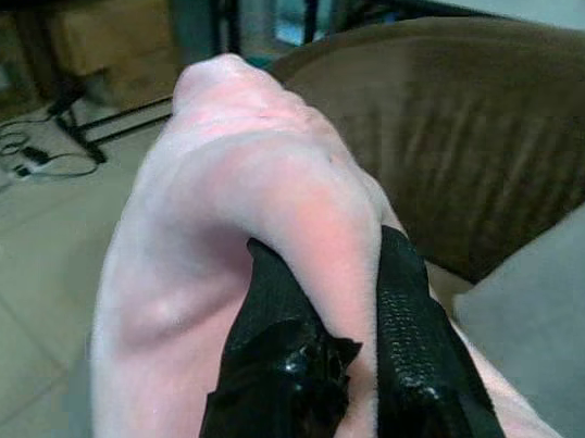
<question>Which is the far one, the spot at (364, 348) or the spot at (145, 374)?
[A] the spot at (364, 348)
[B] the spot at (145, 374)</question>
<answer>[B] the spot at (145, 374)</answer>
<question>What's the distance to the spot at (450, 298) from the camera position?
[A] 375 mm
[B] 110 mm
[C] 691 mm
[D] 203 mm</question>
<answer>[C] 691 mm</answer>
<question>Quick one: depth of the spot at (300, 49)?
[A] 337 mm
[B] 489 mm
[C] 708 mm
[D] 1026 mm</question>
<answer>[C] 708 mm</answer>
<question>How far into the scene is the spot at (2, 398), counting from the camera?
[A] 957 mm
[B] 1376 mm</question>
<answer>[A] 957 mm</answer>
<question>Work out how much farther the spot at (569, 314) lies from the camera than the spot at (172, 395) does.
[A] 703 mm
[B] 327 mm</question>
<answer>[B] 327 mm</answer>
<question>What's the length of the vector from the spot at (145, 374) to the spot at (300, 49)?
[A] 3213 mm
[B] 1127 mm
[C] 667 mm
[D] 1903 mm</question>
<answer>[C] 667 mm</answer>
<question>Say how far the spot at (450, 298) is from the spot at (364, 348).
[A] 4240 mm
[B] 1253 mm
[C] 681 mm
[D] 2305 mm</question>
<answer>[C] 681 mm</answer>
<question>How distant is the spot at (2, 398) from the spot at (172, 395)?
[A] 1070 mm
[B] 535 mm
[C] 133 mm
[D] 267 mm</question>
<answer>[A] 1070 mm</answer>
